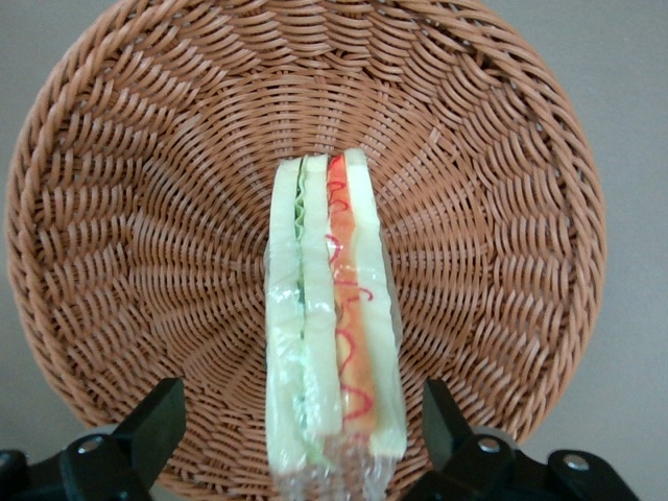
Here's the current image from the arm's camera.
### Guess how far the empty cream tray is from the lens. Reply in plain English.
The camera can't see the empty cream tray from here.

